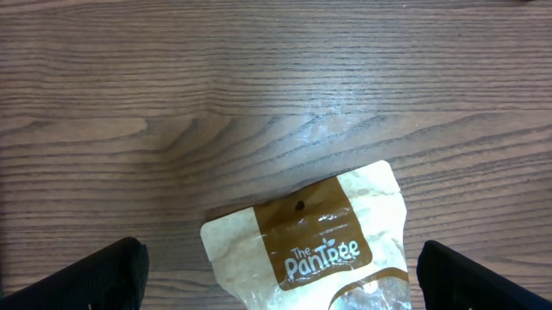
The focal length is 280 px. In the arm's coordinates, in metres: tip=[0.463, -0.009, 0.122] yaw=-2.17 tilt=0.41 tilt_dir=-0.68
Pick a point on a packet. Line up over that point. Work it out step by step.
Packet: pixel (305, 252)
Where the gripper would land: (269, 191)
Error right in the image ≈ 0.025 m
Error up in the image ≈ -0.040 m
Image right, in the arm's axes = (cos(yaw), sin(yaw)) = (cos(-2.17), sin(-2.17)) = (-0.564, -0.826)
Image up, in the arm's axes = (-sin(yaw), cos(yaw)) = (0.826, -0.564)
Move = error right × image right + error up × image up = 0.025 × (-0.564, -0.826) + (-0.040) × (0.826, -0.564) = (-0.047, 0.002) m
Target = tip + move = (0.463, -0.009) + (-0.047, 0.002) = (0.416, -0.007) m
Length of the move = √((-0.047)² + 0.002²) = 0.047 m
Already lined up (within 0.02 m)? 0.047 ≥ 0.02, so no
